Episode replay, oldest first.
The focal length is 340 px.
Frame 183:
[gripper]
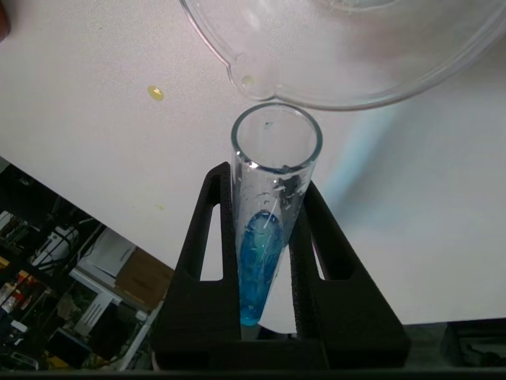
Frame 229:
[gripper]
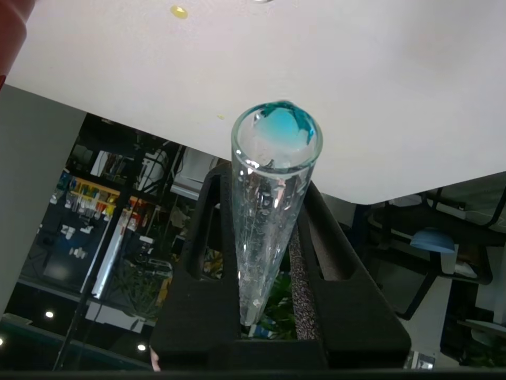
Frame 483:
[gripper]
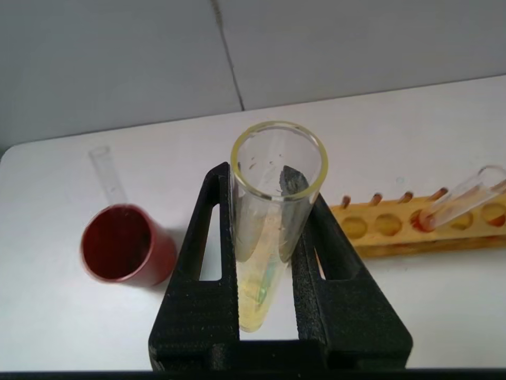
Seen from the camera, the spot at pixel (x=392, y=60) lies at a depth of 41.1 cm.
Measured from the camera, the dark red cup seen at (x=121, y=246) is 40.3 cm away.
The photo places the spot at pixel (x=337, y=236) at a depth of 9.5 cm.
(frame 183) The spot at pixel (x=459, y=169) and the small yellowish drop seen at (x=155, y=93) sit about 16.6 cm from each other.
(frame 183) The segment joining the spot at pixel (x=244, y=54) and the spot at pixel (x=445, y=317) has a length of 24.1 cm.
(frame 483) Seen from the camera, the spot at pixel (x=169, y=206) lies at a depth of 44.5 cm.
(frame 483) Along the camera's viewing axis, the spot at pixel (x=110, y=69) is 38.3 cm out.
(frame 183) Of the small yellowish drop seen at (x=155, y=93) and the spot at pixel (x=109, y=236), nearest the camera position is the small yellowish drop seen at (x=155, y=93).
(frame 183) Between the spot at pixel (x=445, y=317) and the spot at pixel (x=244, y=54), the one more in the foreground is the spot at pixel (x=244, y=54).
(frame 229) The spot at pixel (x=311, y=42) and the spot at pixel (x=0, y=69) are 19.7 cm apart.
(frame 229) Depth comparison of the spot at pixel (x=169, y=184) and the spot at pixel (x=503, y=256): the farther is the spot at pixel (x=503, y=256).
